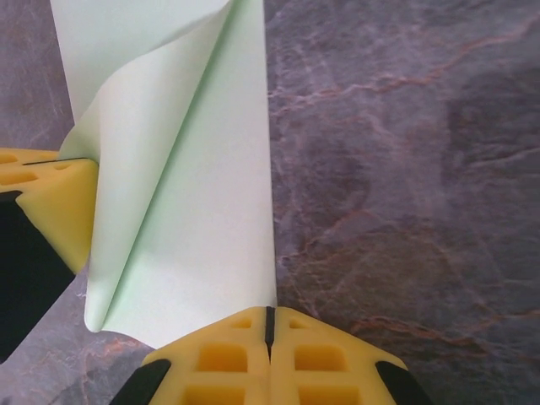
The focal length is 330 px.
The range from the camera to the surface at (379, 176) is 0.071 meters.
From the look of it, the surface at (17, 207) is 0.090 meters from the camera.
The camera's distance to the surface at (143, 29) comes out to 0.104 meters.
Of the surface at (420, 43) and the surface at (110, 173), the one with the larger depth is the surface at (110, 173).
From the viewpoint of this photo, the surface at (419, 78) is 0.064 meters away.
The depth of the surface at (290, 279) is 0.090 meters.
